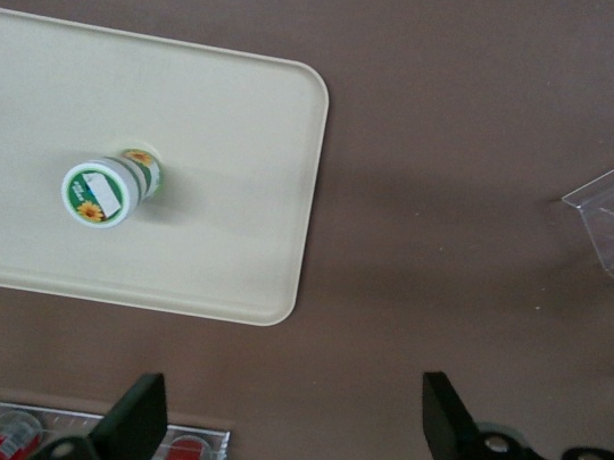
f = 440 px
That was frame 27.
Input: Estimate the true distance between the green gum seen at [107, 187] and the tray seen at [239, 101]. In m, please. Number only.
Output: 0.139
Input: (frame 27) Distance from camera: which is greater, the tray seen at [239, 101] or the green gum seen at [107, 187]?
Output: tray
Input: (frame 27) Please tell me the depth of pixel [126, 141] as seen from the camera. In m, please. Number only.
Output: 0.420
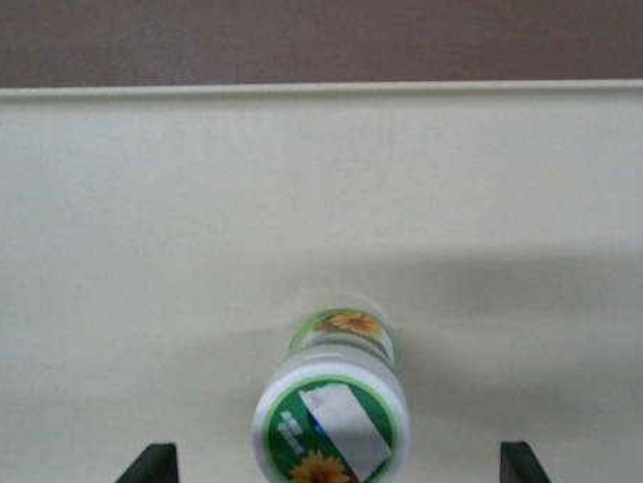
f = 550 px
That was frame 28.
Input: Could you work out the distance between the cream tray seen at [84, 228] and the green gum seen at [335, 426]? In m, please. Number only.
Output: 0.161
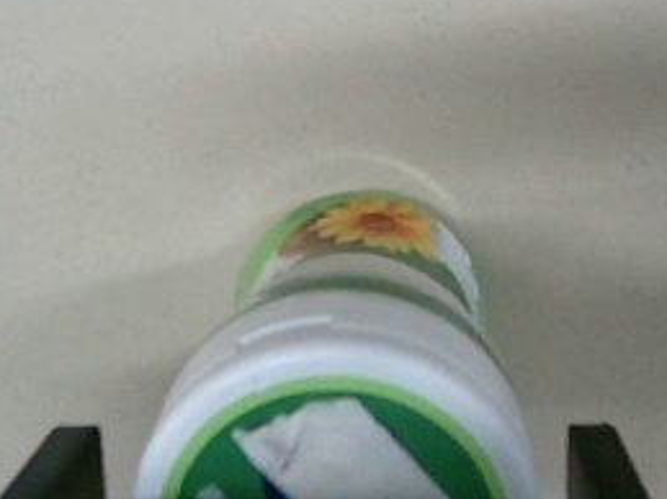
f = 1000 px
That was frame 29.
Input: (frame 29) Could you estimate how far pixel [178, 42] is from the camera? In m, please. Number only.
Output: 0.200
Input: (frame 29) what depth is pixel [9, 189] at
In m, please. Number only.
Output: 0.212
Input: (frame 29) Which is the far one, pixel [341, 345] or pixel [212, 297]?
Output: pixel [212, 297]
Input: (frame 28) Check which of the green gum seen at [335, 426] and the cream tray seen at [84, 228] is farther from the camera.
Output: cream tray
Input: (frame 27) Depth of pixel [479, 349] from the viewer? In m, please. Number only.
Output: 0.486
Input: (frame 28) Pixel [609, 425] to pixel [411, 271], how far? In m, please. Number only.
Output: 0.128
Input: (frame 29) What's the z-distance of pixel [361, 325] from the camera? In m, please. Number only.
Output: 0.133
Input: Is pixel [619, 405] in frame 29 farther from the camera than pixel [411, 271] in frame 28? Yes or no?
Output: no
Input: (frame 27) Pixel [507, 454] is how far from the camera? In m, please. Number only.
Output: 0.090
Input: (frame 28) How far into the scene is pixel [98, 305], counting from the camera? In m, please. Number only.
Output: 0.275
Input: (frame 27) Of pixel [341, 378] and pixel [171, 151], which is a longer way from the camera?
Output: pixel [341, 378]
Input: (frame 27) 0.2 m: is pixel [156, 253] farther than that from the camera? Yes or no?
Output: yes
